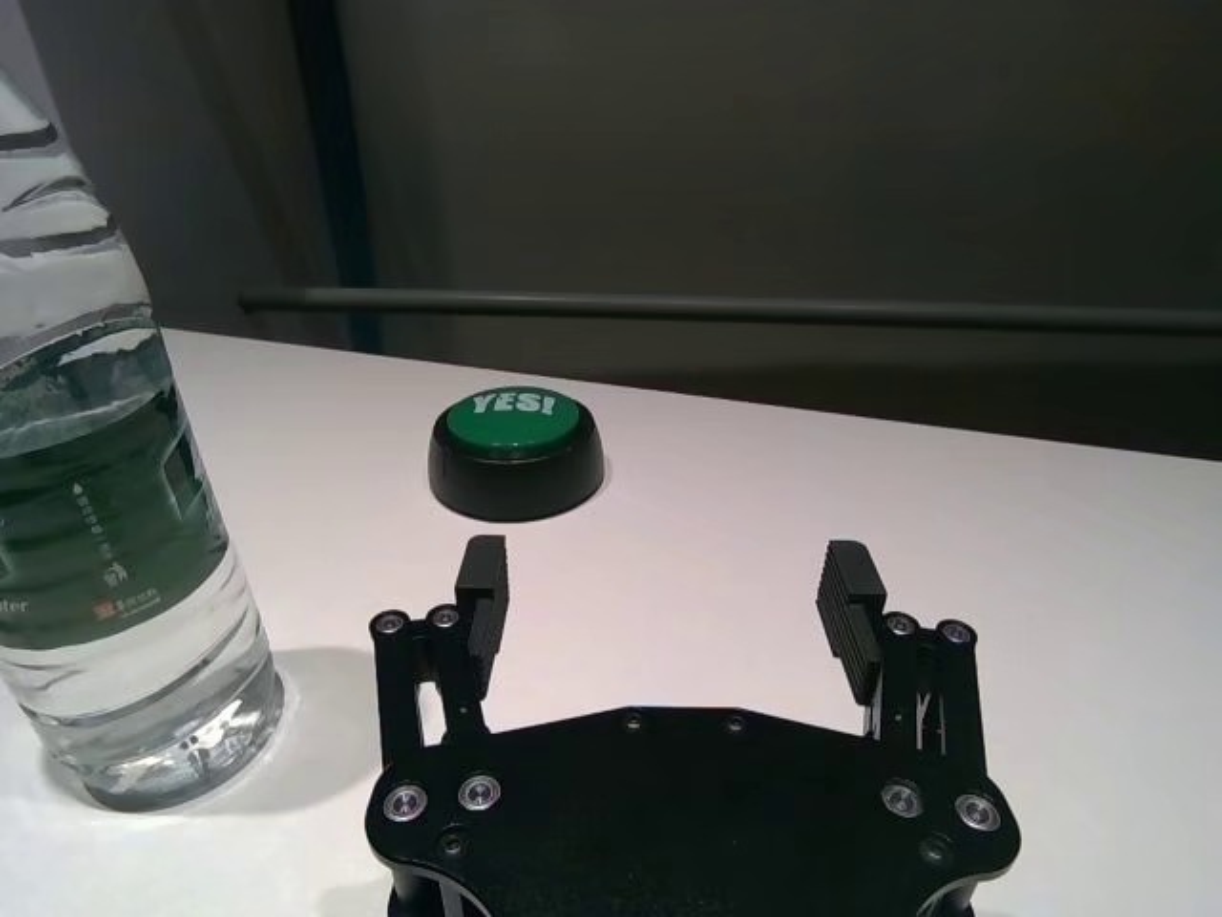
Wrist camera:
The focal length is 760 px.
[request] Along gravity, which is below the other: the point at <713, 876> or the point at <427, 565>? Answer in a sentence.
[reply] The point at <427, 565> is lower.
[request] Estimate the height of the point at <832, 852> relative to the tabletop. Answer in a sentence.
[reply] Its height is 4.5 inches.
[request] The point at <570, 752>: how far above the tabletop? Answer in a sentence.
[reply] Its height is 4.5 inches.
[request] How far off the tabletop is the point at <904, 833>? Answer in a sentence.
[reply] It's 4.4 inches up.
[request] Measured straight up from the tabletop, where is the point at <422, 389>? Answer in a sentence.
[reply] Its height is 0.0 inches.
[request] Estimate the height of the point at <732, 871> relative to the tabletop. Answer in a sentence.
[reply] Its height is 4.5 inches.
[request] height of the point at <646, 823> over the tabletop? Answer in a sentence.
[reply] It's 4.5 inches up.
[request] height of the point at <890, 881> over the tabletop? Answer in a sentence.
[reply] Its height is 4.4 inches.
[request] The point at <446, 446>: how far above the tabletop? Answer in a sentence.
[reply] Its height is 1.2 inches.
